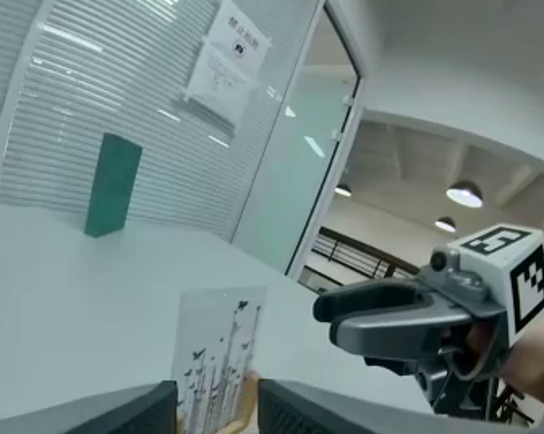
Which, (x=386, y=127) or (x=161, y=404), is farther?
(x=386, y=127)

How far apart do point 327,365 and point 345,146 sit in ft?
6.736

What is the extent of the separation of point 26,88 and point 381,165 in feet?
19.277

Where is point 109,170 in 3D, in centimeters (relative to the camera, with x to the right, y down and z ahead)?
(-38.7, -12.7, 51.8)

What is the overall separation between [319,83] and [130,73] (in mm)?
1359

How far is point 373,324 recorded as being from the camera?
6.03 inches

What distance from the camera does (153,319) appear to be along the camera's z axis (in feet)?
1.019

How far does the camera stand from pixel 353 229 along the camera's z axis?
19.600 ft

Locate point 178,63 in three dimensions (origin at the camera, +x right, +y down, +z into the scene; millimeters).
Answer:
(-317, -582, 818)

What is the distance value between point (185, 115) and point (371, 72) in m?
2.001

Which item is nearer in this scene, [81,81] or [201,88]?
[81,81]

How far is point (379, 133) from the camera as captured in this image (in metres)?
4.669

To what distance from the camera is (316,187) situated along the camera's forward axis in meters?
2.095

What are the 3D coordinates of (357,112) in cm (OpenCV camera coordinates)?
(76.3, -93.2, 216.2)

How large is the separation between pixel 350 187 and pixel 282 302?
5636 mm

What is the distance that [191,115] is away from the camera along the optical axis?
93.1cm

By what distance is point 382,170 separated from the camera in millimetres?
5457

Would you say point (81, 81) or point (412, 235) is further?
point (412, 235)

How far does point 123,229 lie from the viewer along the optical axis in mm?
660

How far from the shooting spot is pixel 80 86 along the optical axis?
0.574m

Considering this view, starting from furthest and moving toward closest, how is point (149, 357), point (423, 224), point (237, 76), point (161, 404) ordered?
1. point (423, 224)
2. point (237, 76)
3. point (149, 357)
4. point (161, 404)

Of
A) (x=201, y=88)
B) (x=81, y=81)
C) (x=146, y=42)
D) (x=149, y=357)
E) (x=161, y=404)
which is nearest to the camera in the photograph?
(x=161, y=404)

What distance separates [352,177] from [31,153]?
5.917 m
